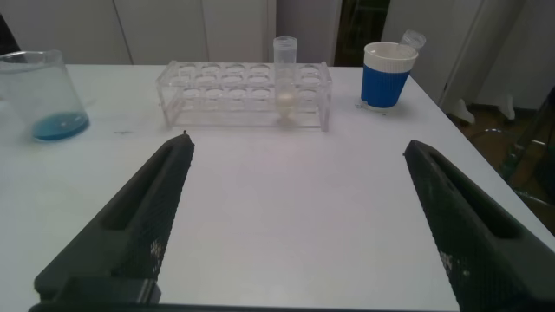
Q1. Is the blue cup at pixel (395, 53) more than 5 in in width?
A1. No

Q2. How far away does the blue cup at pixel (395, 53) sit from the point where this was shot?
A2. ~42.4 cm

